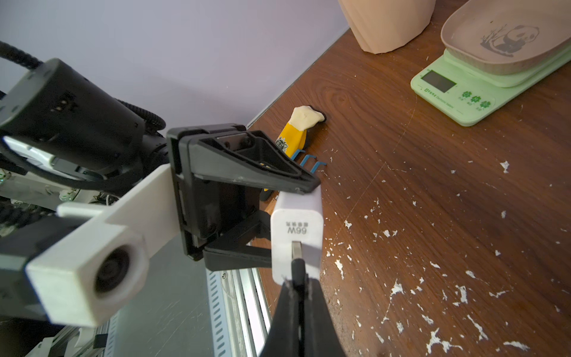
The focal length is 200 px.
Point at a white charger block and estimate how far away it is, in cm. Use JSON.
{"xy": [296, 222], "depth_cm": 11.0}
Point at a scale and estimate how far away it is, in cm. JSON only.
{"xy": [467, 92], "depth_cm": 29.9}
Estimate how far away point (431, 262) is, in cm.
25.5
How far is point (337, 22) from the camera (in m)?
0.596
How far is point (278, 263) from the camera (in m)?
0.119
